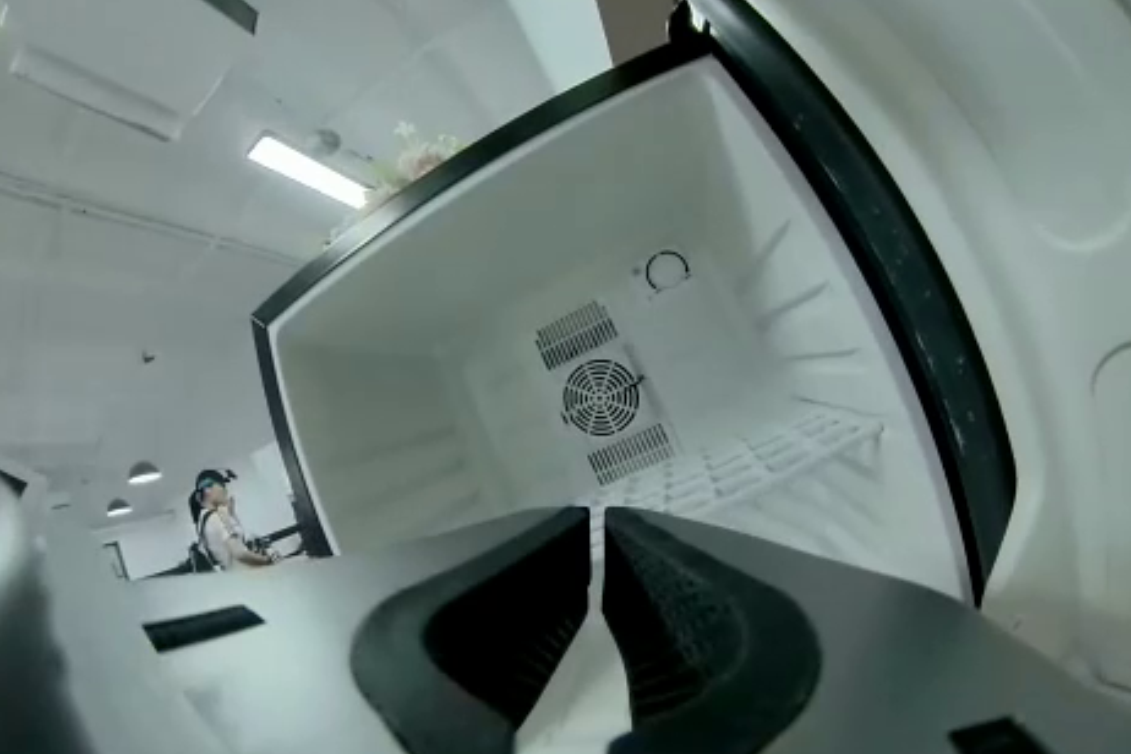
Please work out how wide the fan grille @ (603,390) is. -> I'd say 7.8 centimetres.
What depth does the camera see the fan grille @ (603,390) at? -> It's 38.6 centimetres away.
